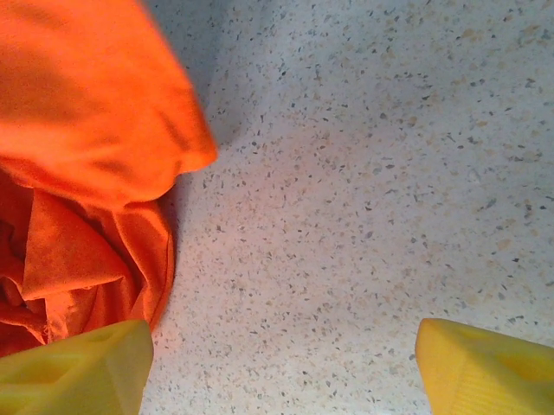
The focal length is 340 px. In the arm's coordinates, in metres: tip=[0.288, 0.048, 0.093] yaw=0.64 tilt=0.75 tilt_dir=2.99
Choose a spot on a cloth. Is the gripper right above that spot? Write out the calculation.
Cloth: at (102, 124)
Spot straight below the gripper: (378, 288)
Offset right in the image ≈ -0.112 m
Offset up in the image ≈ 0.082 m
Image right, in the arm's axes = (cos(yaw), sin(yaw)) = (cos(0.64), sin(0.64)) = (0.802, 0.597)
Image up, in the arm's axes = (-sin(yaw), cos(yaw)) = (-0.597, 0.802)
Move = offset right · image right + offset up · image up = -0.112 · (0.802, 0.597) + 0.082 · (-0.597, 0.802) = (-0.139, -0.001) m
New position = tip + move = (0.288, 0.048) + (-0.139, -0.001) = (0.149, 0.047) m
Distance to move = √((-0.139)² + (-0.001)²) = 0.139 m
Lined up (within 0.02 m)? 0.139 ≥ 0.02, so no
